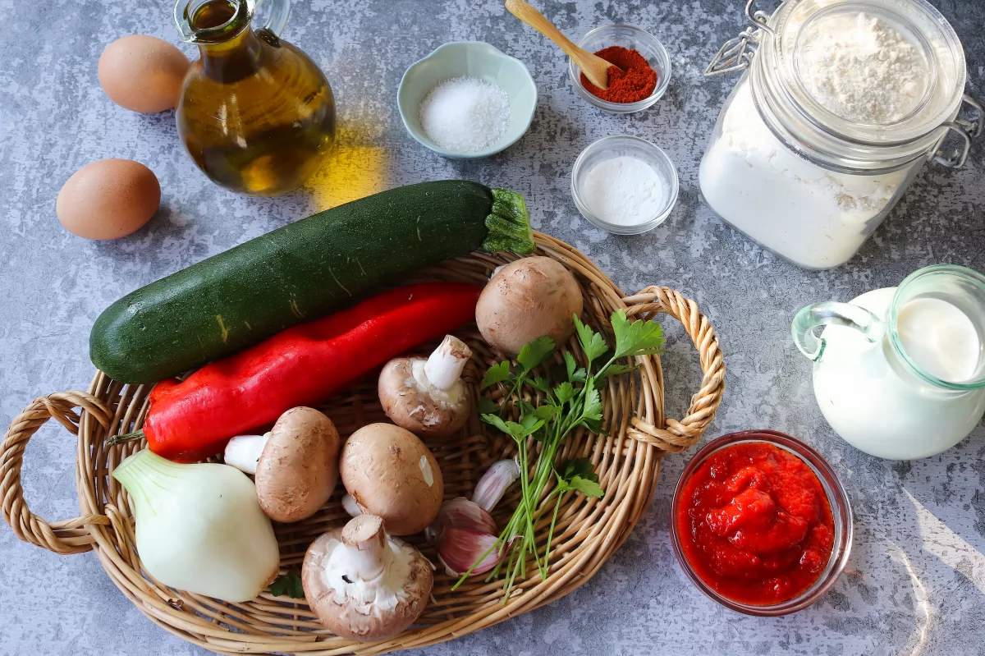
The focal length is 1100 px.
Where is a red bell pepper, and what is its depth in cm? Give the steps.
Location: (296, 369)
Opposite edges: (110, 442), (477, 289)
Size in the image = sqrt((477 - 110)**2 + (442 - 289)**2) = 398 px
Physical size ~ 20.9 cm
Distance = focal length * physical size / size in the image = 1100 * 20.9 / 398 = 57.8 cm
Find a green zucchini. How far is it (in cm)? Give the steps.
Location: (297, 275)
Opposite edges: (93, 354), (518, 196)
Size in the image = sqrt((518 - 93)**2 + (354 - 196)**2) = 453 px
Physical size ~ 23.9 cm
Distance = focal length * physical size / size in the image = 1100 * 23.9 / 453 = 58.0 cm
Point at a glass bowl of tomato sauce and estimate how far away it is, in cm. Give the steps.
Location: (762, 523)
Opposite edges: (710, 442), (811, 604)
Size in the image = sqrt((811 - 710)**2 + (604 - 442)**2) = 191 px
Physical size ~ 9.7 cm
Distance = focal length * physical size / size in the image = 1100 * 9.7 / 191 = 55.9 cm
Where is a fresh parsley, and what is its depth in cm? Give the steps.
Location: (553, 427)
Opposite edges: (504, 598), (619, 310)
Size in the image = sqrt((619 - 504)**2 + (598 - 310)**2) = 310 px
Physical size ~ 15.7 cm
Distance = focal length * physical size / size in the image = 1100 * 15.7 / 310 = 55.7 cm
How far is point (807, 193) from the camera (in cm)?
57.2
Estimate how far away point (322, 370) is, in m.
0.58
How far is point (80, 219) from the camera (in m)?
0.62
